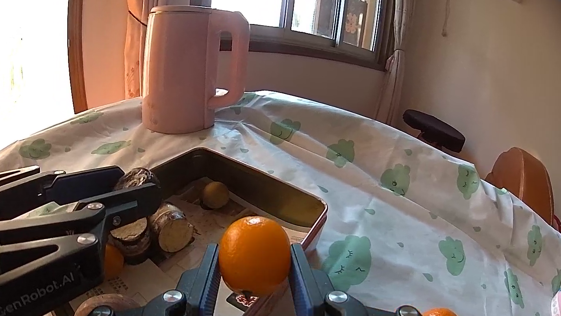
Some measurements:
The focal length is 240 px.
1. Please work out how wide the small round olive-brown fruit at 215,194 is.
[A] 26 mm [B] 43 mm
A
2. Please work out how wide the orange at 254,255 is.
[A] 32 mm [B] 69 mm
A
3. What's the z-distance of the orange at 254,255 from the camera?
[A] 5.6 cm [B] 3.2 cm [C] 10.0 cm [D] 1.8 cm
C
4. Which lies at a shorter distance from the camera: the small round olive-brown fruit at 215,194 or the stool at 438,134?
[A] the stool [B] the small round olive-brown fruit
B
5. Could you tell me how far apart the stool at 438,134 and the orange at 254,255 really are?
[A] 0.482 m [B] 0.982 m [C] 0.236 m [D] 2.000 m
D
